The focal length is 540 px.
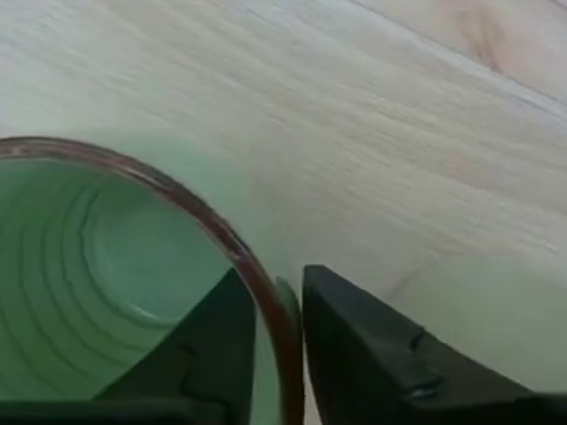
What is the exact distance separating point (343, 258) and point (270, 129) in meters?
0.052

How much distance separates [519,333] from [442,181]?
0.199 feet

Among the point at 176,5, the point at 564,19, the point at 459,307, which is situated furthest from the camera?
the point at 564,19

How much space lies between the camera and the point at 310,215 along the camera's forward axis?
19.1 centimetres

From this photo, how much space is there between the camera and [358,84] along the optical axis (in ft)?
0.596

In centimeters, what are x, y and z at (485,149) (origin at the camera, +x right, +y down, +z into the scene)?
(6.6, -2.1, 18.5)

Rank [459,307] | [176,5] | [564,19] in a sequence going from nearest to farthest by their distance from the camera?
[176,5]
[459,307]
[564,19]

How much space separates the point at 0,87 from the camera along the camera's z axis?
0.600 ft

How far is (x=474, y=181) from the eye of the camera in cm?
18.8

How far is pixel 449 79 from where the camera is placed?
0.181 meters

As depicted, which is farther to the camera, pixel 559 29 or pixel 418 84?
pixel 559 29

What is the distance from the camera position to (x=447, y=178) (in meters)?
0.188

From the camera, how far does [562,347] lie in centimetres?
20.0

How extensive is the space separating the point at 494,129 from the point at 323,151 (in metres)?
0.055

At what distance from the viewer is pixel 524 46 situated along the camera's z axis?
1.050 ft

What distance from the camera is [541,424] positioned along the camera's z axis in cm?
3.9

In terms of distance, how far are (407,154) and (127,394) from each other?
14.6 cm

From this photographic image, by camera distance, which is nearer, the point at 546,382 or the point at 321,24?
the point at 321,24

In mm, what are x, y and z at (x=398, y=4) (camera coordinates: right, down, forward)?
(65, -120, 316)

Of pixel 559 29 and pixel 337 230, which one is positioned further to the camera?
pixel 559 29

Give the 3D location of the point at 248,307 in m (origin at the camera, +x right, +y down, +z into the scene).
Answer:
(-0.006, 0.015, 0.086)

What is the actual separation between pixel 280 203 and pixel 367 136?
37 mm

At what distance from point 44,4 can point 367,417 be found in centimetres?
17.2
